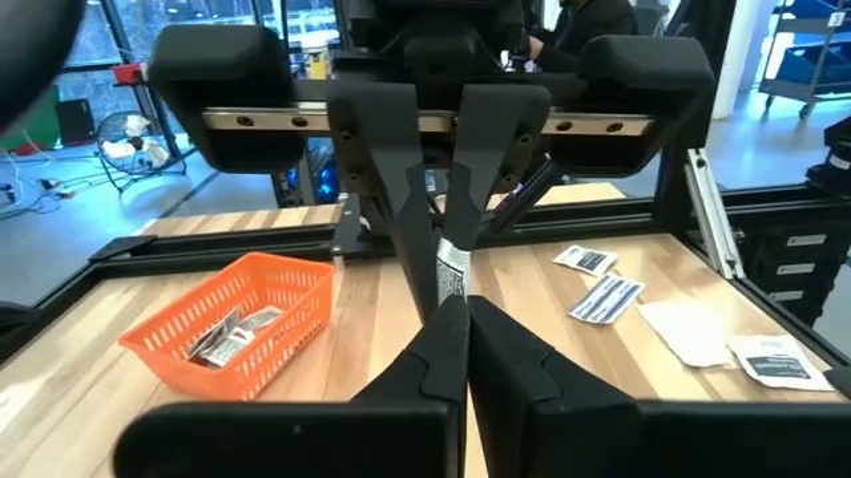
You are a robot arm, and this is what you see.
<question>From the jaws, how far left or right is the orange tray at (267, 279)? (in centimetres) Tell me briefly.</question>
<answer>Probably 18.6 centimeters left.</answer>
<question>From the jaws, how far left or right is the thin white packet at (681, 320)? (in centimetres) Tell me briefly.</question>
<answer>Probably 22.8 centimeters right.</answer>
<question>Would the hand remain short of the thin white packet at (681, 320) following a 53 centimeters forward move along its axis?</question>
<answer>No.</answer>
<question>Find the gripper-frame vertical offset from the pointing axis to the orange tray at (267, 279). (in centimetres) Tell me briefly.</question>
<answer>Shift 14.2 centimeters down.</answer>
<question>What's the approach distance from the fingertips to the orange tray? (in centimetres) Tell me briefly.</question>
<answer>About 33.0 centimeters.</answer>
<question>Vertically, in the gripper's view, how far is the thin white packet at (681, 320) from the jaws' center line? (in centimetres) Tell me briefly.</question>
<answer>Approximately 15.1 centimeters down.</answer>
